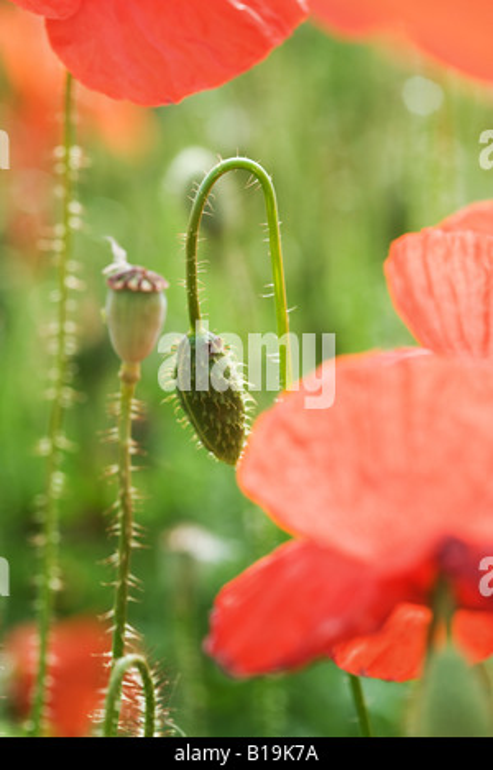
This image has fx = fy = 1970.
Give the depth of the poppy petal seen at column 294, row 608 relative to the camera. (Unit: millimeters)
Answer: ~237 millimeters
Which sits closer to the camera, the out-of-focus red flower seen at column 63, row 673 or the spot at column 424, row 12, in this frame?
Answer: The spot at column 424, row 12
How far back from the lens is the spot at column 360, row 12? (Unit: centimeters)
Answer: ~38.2 centimeters
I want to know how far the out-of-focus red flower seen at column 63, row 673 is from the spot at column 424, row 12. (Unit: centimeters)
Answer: ~20.4 centimeters
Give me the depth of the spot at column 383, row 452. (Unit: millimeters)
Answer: ~236 millimeters
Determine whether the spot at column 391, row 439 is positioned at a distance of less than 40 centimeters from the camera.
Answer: Yes
